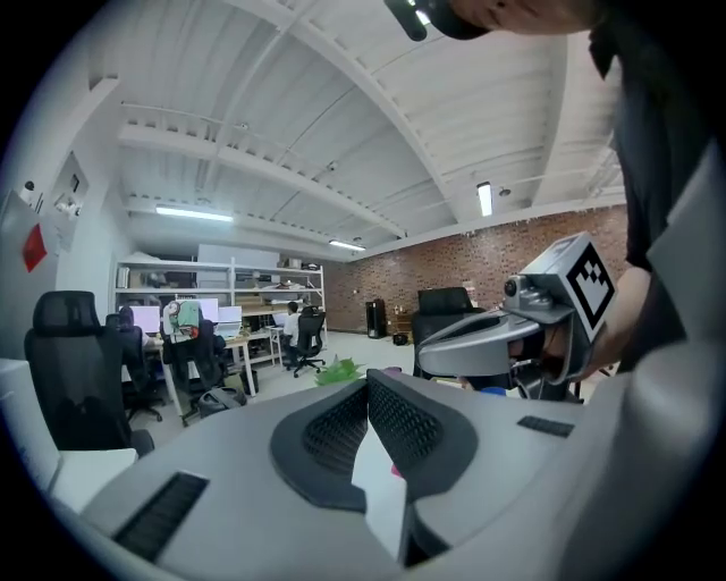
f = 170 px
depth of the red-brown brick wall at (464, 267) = 370.4 centimeters.
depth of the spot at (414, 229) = 448.5 centimeters.
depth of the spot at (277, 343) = 281.1 centimeters.
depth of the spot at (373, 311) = 468.2 centimeters.
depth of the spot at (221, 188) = 190.8 centimeters.
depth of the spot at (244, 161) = 143.1 centimeters.
